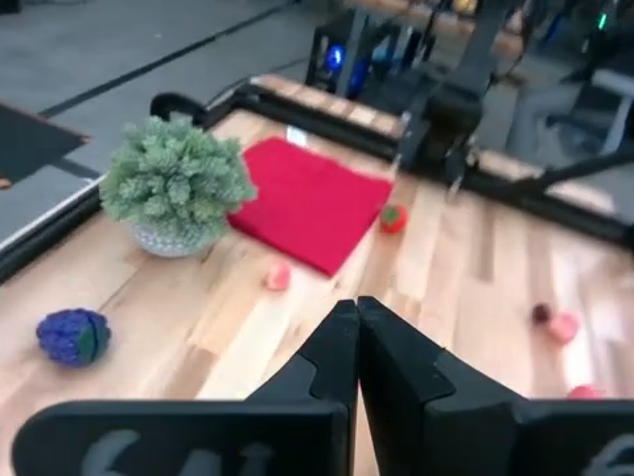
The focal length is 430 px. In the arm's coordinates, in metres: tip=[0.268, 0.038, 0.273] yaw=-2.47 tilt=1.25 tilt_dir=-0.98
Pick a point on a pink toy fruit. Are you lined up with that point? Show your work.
Pink toy fruit: pixel (276, 282)
Where the gripper would land, going straight down: below the image
Offset right in the image: about 0.005 m
Offset up in the image: about 0.270 m
Image right, in the arm's axes = (cos(yaw), sin(yaw)) = (cos(-2.47), sin(-2.47)) = (-0.783, -0.622)
Image up, in the arm's axes = (-sin(yaw), cos(yaw)) = (0.622, -0.783)
Move = offset right * image right + offset up * image up = 0.005 * (-0.783, -0.622) + 0.270 * (0.622, -0.783) = (0.164, -0.215) m
Goal = tip + move = (0.268, 0.038) + (0.164, -0.215) = (0.432, -0.177) m
Length of the move = sqrt(0.164^2 + (-0.215)^2) = 0.270 m
Lined up (within 0.02 m)? 0.270 >= 0.02, so no
